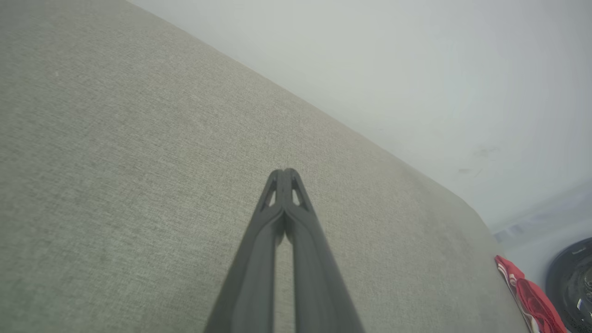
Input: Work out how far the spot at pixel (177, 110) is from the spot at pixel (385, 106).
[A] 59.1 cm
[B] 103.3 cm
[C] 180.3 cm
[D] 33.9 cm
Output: A
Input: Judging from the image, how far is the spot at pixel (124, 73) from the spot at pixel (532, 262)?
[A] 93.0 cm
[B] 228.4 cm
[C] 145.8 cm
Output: C
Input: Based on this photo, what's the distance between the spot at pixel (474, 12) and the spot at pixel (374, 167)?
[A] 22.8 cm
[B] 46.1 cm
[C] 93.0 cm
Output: B
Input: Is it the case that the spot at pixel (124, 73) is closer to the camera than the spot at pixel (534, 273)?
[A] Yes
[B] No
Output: A
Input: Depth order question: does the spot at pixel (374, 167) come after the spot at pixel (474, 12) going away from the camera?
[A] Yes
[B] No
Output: B
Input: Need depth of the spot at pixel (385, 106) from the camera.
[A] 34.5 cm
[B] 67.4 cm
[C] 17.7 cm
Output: B
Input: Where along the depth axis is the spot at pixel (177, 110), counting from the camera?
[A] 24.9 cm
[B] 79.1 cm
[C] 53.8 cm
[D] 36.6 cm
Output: A
